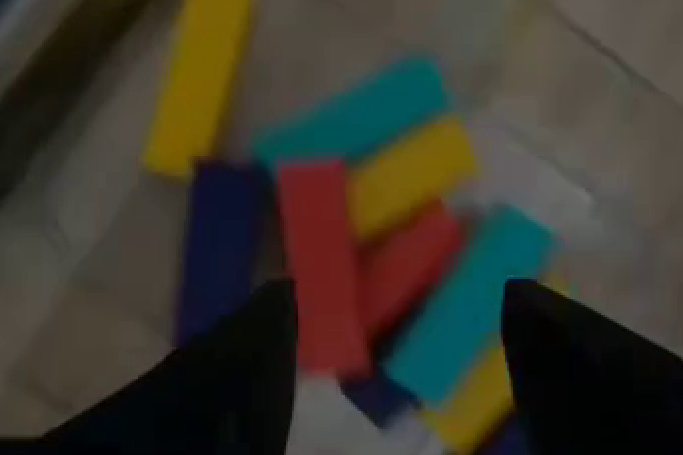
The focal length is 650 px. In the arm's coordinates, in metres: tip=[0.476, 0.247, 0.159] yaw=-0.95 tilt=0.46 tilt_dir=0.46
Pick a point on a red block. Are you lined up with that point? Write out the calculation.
Red block: at (334, 354)
Going straight down, the gripper lands at: (356, 291)
Offset right in the picture ≈ -0.008 m
Offset up in the picture ≈ -0.021 m
Picture right, in the arm's axes = (cos(yaw), sin(yaw)) = (cos(-0.95), sin(-0.95)) = (0.582, -0.813)
Picture up, in the arm's axes = (-sin(yaw), cos(yaw)) = (0.813, 0.582)
Move = offset right × picture right + offset up × picture up = -0.008 × (0.582, -0.813) + (-0.021) × (0.813, 0.582) = (-0.022, -0.006) m
Goal = tip + move = (0.476, 0.247) + (-0.022, -0.006) = (0.454, 0.241) m
Length of the move = √((-0.022)² + (-0.006)²) = 0.023 m
Lined up (within 0.02 m)? 0.023 ≥ 0.02, so no
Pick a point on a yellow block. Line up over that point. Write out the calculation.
Yellow block: at (214, 18)
Going straight down, the gripper lands at: (356, 291)
Offset right in the picture ≈ -0.051 m
Offset up in the picture ≈ 0.098 m
Picture right, in the arm's axes = (cos(yaw), sin(yaw)) = (cos(-0.95), sin(-0.95)) = (0.582, -0.813)
Picture up, in the arm's axes = (-sin(yaw), cos(yaw)) = (0.813, 0.582)
Move = offset right × picture right + offset up × picture up = -0.051 × (0.582, -0.813) + 0.098 × (0.813, 0.582) = (0.050, 0.098) m
Goal = tip + move = (0.476, 0.247) + (0.050, 0.098) = (0.526, 0.345) m
Length of the move = √(0.050² + 0.098²) = 0.110 m
Lined up to begin with (within 0.02 m)? 0.110 ≥ 0.02, so no
